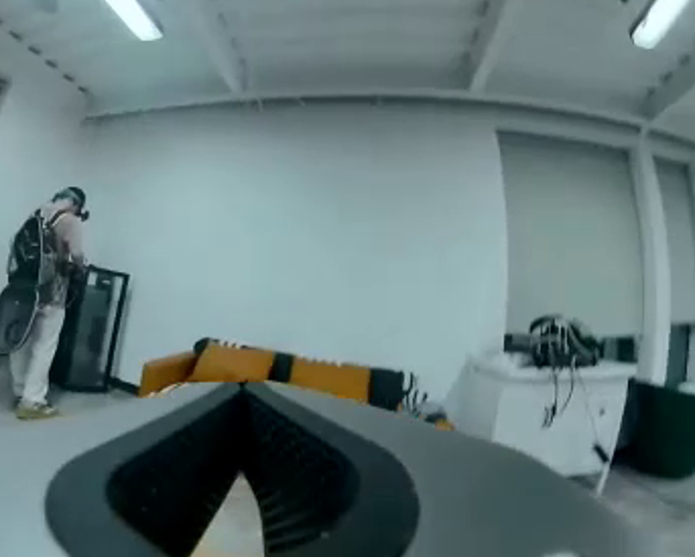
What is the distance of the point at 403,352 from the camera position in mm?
2113

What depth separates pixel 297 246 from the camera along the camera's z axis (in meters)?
2.159

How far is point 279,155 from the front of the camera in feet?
7.257

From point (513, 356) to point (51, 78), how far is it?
14.322 feet

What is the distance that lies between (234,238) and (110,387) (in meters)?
1.651

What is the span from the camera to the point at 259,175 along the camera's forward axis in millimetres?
2197

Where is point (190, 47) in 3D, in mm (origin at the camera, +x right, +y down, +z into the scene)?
(-1077, -1743, 1695)

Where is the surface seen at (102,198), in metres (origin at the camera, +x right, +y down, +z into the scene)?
(-2.214, -0.708, 2.150)

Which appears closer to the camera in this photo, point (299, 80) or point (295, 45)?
point (295, 45)

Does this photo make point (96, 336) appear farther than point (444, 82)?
No

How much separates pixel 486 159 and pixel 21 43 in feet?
13.045

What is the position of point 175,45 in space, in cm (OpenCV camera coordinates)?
(-118.1, -175.9, 164.7)

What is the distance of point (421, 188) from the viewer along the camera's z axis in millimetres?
2205

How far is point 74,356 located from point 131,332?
0.497 m

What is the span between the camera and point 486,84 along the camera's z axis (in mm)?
2068

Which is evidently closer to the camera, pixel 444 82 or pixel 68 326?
pixel 68 326

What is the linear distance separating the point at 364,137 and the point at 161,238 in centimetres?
181.3

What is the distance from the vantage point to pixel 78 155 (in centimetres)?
214.4

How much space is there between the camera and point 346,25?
65.29 inches

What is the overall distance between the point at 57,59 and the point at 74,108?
585mm

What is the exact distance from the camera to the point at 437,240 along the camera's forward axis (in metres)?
2.179
